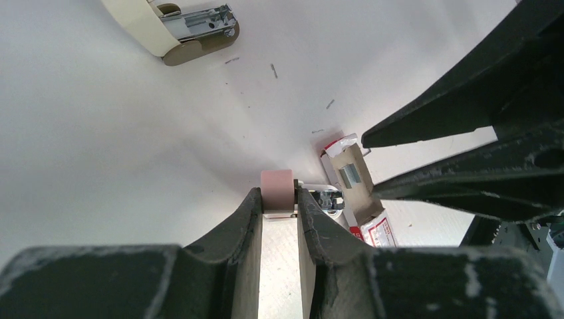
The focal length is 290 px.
Ranking the surface at 43,145 and the surface at 327,75 by depth, the farther comes out as the surface at 327,75.
When the surface at 183,50 and the surface at 384,241 are compared by distance to the camera, the closer is the surface at 183,50.
Along the camera's viewing axis, the surface at 215,30 is 19.0 cm out.
The range from the camera to the surface at 267,224 is 20.3 cm.
The surface at 265,287 is at a depth of 19.4 cm.
